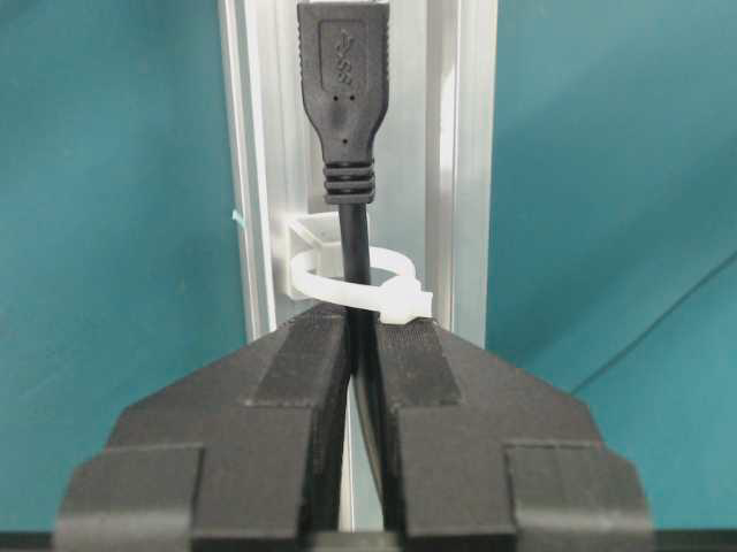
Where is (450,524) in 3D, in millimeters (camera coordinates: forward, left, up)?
(69, -8, -22)

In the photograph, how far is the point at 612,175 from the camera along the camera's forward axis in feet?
0.760

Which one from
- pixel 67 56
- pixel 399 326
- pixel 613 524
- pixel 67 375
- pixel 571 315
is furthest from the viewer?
pixel 571 315

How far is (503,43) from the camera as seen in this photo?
0.203 meters

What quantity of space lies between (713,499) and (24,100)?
0.952ft

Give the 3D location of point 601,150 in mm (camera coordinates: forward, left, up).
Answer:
(227, -72, 42)

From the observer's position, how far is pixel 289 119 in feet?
0.549

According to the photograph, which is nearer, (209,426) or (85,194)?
(209,426)

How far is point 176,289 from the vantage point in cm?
19.2

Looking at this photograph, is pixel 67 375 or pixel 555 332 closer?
pixel 67 375

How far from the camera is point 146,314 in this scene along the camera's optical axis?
0.191 m

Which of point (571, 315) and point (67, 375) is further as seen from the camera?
point (571, 315)

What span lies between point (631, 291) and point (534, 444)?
0.188m

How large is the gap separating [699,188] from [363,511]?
15.1cm

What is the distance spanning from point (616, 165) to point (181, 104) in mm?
133

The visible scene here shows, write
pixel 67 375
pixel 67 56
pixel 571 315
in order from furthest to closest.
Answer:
pixel 571 315, pixel 67 375, pixel 67 56

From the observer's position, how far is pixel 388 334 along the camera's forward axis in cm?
12.7

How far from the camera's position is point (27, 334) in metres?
0.182

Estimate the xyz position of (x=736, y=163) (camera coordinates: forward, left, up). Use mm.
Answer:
(248, -124, 41)

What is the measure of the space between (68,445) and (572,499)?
15.9 cm

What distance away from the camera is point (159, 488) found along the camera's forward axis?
7.1 cm

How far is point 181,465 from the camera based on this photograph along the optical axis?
0.074m
